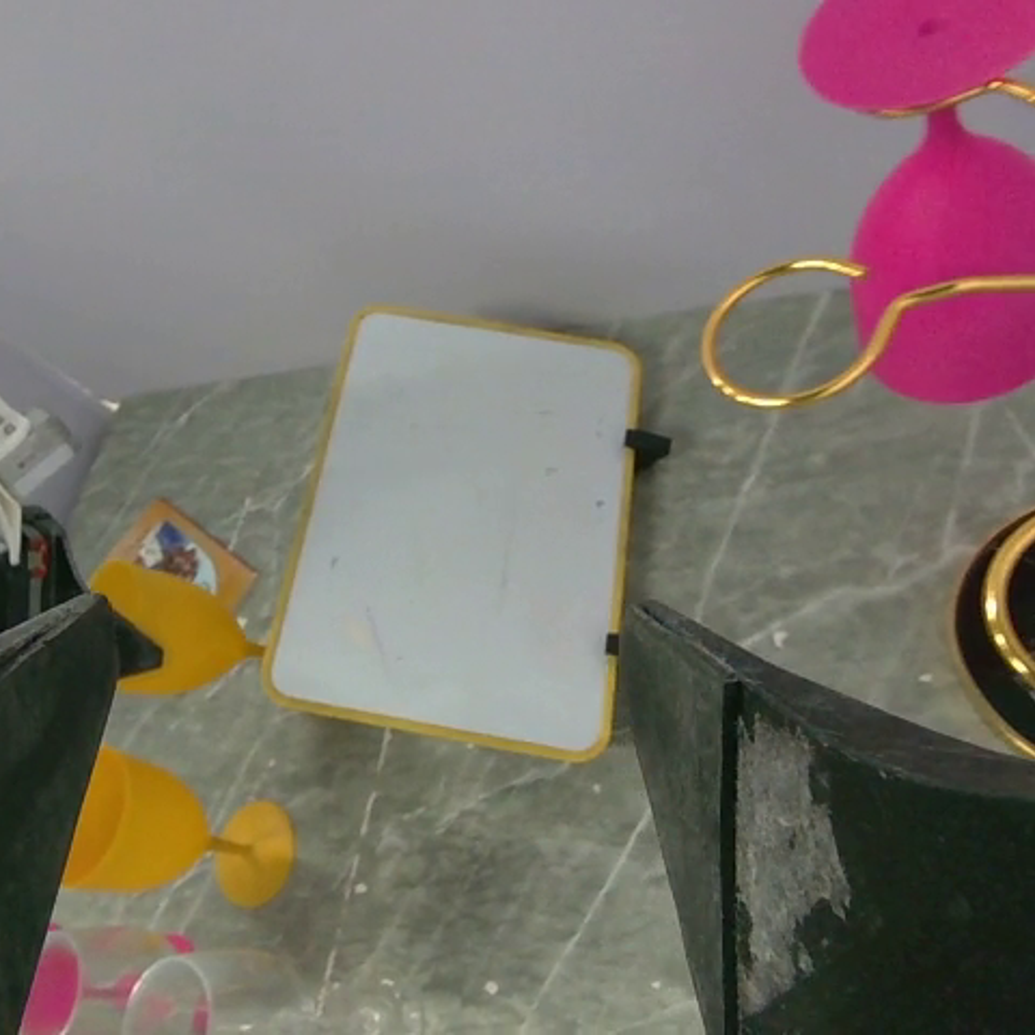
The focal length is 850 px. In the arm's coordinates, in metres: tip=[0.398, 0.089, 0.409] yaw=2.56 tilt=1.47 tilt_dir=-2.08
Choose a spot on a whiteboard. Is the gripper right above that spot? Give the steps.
Whiteboard: at (453, 581)
Where the gripper would land: (801, 894)
Offset right in the picture ~ -0.151 m
Offset up in the picture ~ 0.184 m
Picture right, in the arm's axes = (cos(yaw), sin(yaw)) = (cos(2.56), sin(2.56)) = (-0.836, 0.549)
Picture up, in the arm's axes = (-sin(yaw), cos(yaw)) = (-0.549, -0.836)
Move = offset right * picture right + offset up * picture up = -0.151 * (-0.836, 0.549) + 0.184 * (-0.549, -0.836) = (0.025, -0.237) m
New position = tip + move = (0.398, 0.089) + (0.025, -0.237) = (0.423, -0.148) m
Length of the move = sqrt(0.025**2 + (-0.237)**2) = 0.238 m
Lined up (within 0.02 m)? 0.238 >= 0.02, so no
